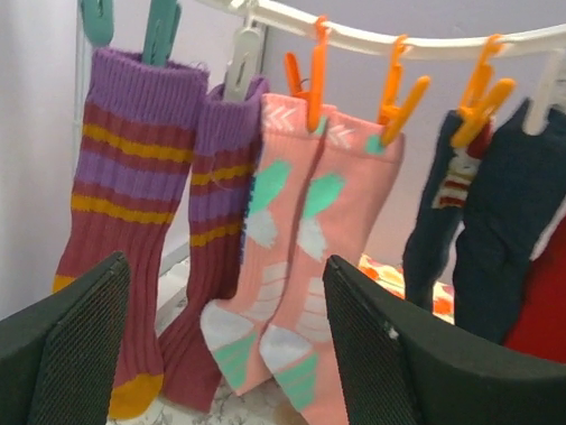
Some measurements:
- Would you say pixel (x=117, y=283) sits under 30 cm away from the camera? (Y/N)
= Y
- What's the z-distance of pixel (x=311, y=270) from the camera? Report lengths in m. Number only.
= 0.392
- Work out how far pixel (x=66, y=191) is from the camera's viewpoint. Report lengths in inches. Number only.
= 17.8
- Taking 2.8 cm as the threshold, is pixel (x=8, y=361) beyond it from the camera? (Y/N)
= Y
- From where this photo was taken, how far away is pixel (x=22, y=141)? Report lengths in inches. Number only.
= 15.3
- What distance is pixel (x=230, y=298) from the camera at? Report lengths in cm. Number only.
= 39.9
